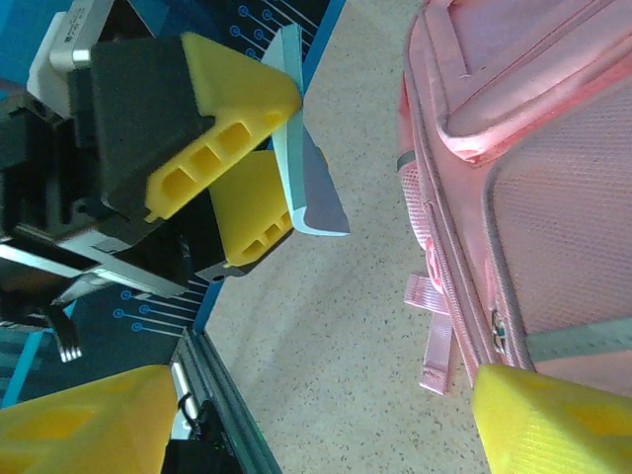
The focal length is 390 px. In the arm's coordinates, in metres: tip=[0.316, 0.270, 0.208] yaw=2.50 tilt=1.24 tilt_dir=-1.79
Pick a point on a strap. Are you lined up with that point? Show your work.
Strap: pixel (434, 337)
Spot straight below the gripper: (617, 441)
Offset right in the picture ≈ -0.096 m
Offset up in the picture ≈ 0.082 m
Picture right, in the arm's axes = (cos(yaw), sin(yaw)) = (cos(2.50), sin(2.50)) = (-0.801, 0.598)
Picture up, in the arm's axes = (-sin(yaw), cos(yaw)) = (-0.598, -0.801)
Move = offset right × picture right + offset up × picture up = -0.096 × (-0.801, 0.598) + 0.082 × (-0.598, -0.801) = (0.028, -0.123) m
Target = tip + move = (0.316, 0.270) + (0.028, -0.123) = (0.344, 0.147) m
Length of the move = √(0.028² + (-0.123)²) = 0.126 m
Lined up (within 0.02 m)? 0.126 ≥ 0.02, so no
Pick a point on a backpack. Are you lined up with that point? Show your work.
Backpack: pixel (553, 197)
Spot straight below the gripper: (617, 441)
Offset right in the picture ≈ 0.043 m, ignoring height (the point only appears left of the landing spot because of the viewpoint)
Offset up in the picture ≈ 0.075 m
Picture right, in the arm's axes = (cos(yaw), sin(yaw)) = (cos(2.50), sin(2.50)) = (-0.801, 0.598)
Picture up, in the arm's axes = (-sin(yaw), cos(yaw)) = (-0.598, -0.801)
Move = offset right × picture right + offset up × picture up = 0.043 × (-0.801, 0.598) + 0.075 × (-0.598, -0.801) = (-0.079, -0.034) m
Target = tip + move = (0.316, 0.270) + (-0.079, -0.034) = (0.237, 0.236) m
Length of the move = √((-0.079)² + (-0.034)²) = 0.086 m
Lined up (within 0.02 m)? 0.086 ≥ 0.02, so no
